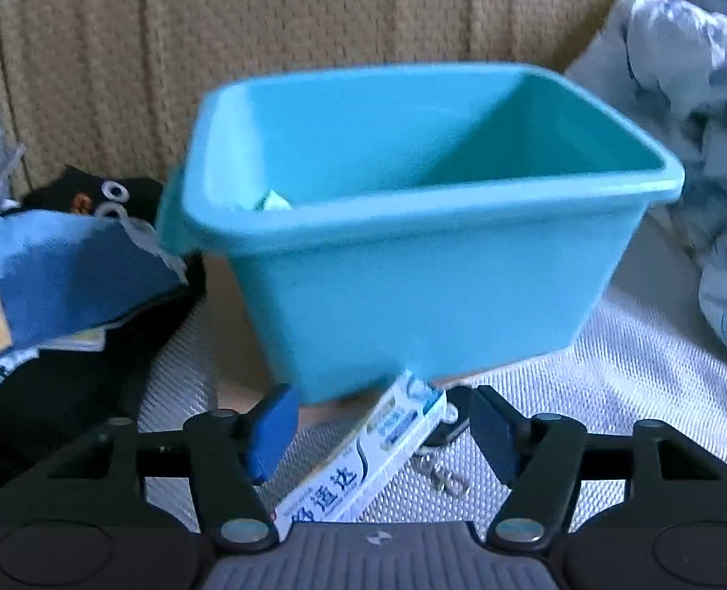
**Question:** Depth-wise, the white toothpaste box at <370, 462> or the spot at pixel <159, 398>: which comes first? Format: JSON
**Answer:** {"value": "white toothpaste box at <370, 462>"}

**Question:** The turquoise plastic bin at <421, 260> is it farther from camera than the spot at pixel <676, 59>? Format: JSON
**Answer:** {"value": false}

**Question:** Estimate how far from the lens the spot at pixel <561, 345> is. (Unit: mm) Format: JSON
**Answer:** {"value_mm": 309}

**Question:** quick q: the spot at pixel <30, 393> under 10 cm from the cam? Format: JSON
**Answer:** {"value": false}

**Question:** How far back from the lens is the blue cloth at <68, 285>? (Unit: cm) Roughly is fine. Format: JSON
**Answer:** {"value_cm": 29}

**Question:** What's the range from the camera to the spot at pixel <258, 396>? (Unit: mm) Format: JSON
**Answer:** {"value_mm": 290}

